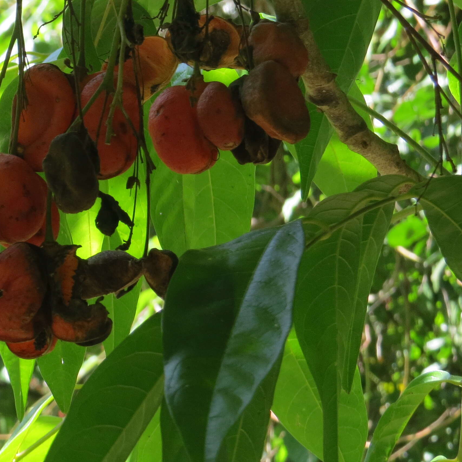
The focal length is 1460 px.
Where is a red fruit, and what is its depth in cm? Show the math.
Position in the image: (119, 127)
Endpoints: (101, 73), (121, 172)
Size in pixels = sqrt((121 - 101)^2 + (172 - 73)^2) = 101 px
True size ≈ 2.6 cm
Depth = focal length * true size / size in pixels = 1460 * 2.6 / 101 = 37.6 cm
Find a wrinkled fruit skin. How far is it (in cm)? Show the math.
Position in the image: (44, 112)
Endpoints: (32, 167), (53, 63)
Size in pixels = sqrt((53 - 32)^2 + (167 - 63)^2) = 106 px
True size ≈ 2.7 cm
Depth = focal length * true size / size in pixels = 1460 * 2.7 / 106 = 37.2 cm
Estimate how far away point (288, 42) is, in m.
0.358
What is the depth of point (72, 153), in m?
0.334
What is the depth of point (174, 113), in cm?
37.3
